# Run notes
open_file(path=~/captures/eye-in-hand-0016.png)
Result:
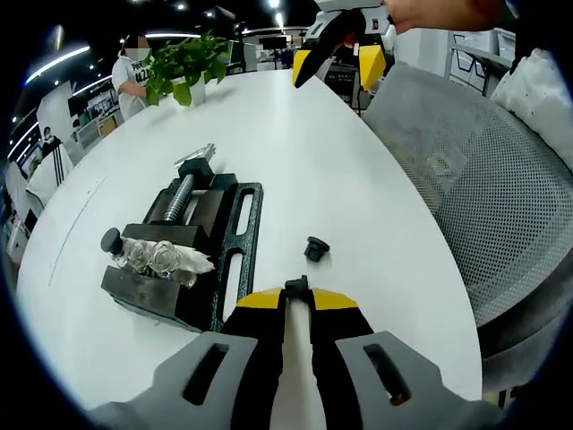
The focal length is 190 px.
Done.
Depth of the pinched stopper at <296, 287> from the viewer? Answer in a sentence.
The camera sees the pinched stopper at <296, 287> at a depth of 121 mm.
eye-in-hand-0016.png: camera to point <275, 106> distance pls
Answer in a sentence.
Relative to the camera, point <275, 106> sits at a depth of 435 mm.
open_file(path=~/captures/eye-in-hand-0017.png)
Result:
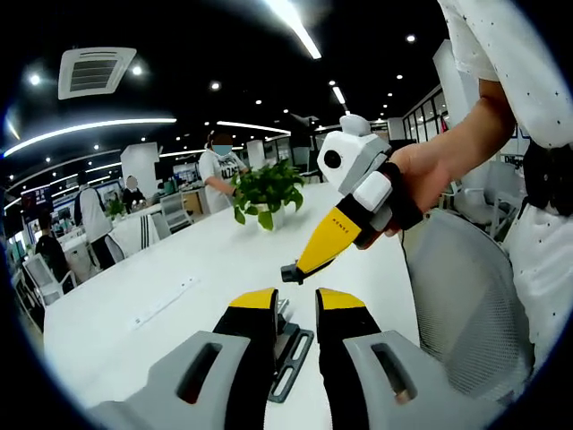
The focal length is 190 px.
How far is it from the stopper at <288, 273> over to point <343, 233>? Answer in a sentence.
Point <343, 233> lies at a distance from the stopper at <288, 273> of about 47 mm.
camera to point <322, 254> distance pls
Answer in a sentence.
Relative to the camera, point <322, 254> sits at a depth of 123 mm.
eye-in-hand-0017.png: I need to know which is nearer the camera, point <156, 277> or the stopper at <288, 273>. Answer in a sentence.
Point <156, 277> and the stopper at <288, 273> differ in depth, and the closer of them is the stopper at <288, 273>.
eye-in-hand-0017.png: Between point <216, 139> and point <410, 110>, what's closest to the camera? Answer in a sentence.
Looking at point <216, 139> and point <410, 110>, the camera sits closer to point <216, 139>.
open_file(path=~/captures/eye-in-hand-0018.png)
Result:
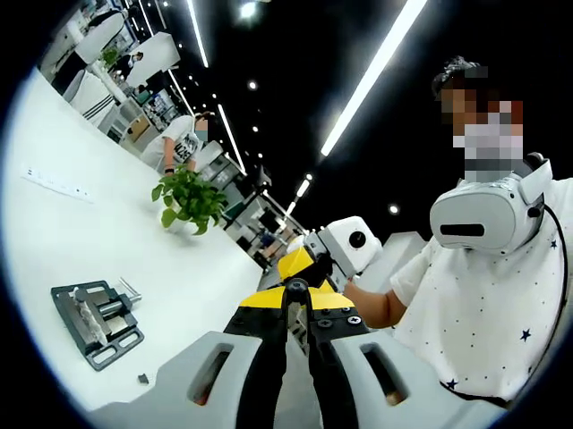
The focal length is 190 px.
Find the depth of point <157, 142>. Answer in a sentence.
Point <157, 142> is at a depth of 1243 mm.
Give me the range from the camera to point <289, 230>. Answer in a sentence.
The distance between the camera and point <289, 230> comes out to 6411 mm.
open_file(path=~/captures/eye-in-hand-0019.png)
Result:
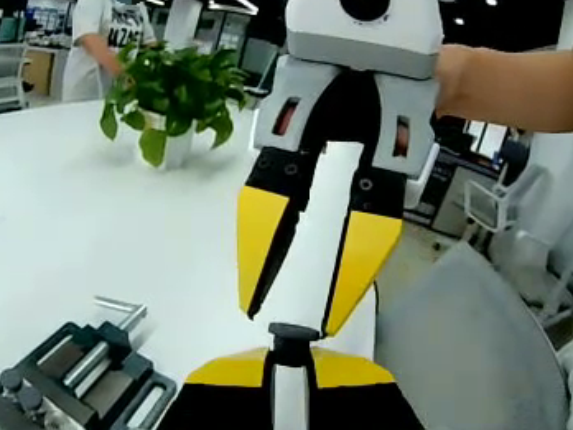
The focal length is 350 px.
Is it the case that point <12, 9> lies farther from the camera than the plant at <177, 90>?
Yes
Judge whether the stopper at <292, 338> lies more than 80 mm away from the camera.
Yes
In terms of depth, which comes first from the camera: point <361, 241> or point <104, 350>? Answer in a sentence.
Comparing how far point <361, 241> and point <104, 350> are from the camera, the nearer is point <361, 241>.
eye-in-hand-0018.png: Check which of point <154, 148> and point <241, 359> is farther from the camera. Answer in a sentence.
Depth comparison of point <154, 148> and point <241, 359>: the farther is point <154, 148>.
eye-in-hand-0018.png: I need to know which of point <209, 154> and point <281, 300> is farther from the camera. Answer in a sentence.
Looking at point <209, 154> and point <281, 300>, the one further back is point <209, 154>.
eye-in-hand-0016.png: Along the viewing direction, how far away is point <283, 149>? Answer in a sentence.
Along the camera's viewing axis, point <283, 149> is 266 mm out.
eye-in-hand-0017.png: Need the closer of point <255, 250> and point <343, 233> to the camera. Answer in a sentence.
Between point <343, 233> and point <255, 250>, the nearer to the camera turns out to be point <343, 233>.
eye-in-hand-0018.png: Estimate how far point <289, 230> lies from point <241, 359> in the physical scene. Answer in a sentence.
Going straight from point <241, 359> to point <289, 230> covers 6410 mm.
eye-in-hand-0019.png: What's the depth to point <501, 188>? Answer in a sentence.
The depth of point <501, 188> is 2362 mm.
